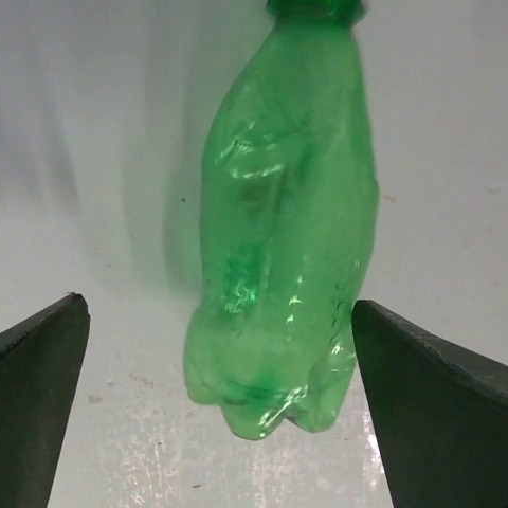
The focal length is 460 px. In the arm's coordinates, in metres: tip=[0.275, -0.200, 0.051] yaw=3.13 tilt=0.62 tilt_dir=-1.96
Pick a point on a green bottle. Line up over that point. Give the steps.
Green bottle: at (291, 195)
Spot straight below the gripper: (191, 266)
Gap right in the image ≈ 0.027 m
Gap up in the image ≈ 0.036 m
Image right, in the arm's axes = (cos(yaw), sin(yaw)) = (cos(3.13), sin(3.13)) = (-1.000, 0.012)
Image up, in the arm's axes = (-sin(yaw), cos(yaw)) = (-0.012, -1.000)
Move = gap right × image right + gap up × image up = 0.027 × (-1.000, 0.012) + 0.036 × (-0.012, -1.000) = (-0.027, -0.036) m
Target = tip + move = (0.275, -0.200) + (-0.027, -0.036) = (0.248, -0.236) m
Distance to move = √((-0.027)² + (-0.036)²) = 0.045 m
Lined up before the move (within 0.02 m)? 0.045 ≥ 0.02, so no
